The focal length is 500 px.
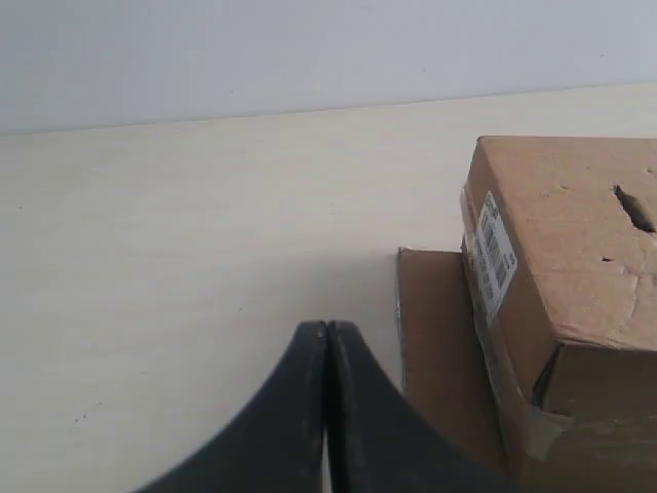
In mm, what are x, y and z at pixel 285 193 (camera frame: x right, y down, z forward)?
(-40, -30, 499)

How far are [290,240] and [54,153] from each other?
12.91 inches

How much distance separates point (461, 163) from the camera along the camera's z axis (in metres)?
0.541

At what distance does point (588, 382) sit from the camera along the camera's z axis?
0.215 m

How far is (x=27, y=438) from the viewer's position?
0.293m

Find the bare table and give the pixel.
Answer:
[184, 236]

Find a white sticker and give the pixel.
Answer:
[496,252]

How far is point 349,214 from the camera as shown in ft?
1.538

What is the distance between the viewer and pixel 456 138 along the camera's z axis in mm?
591

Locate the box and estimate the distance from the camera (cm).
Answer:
(576, 276), 23.7 cm

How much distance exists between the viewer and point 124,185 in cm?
52.0

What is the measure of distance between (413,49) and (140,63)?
0.332 m

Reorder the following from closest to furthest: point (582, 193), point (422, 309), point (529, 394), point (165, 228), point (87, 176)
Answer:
1. point (529, 394)
2. point (582, 193)
3. point (422, 309)
4. point (165, 228)
5. point (87, 176)

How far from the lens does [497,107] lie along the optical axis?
0.659 meters

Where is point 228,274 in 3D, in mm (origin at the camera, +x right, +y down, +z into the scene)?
(-78, 41, 404)

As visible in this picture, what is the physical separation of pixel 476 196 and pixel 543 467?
0.166 meters

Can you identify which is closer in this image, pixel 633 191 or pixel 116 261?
pixel 633 191

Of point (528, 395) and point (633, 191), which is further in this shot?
point (633, 191)

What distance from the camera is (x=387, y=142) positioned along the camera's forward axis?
23.02 inches

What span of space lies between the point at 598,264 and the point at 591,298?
2.6 cm
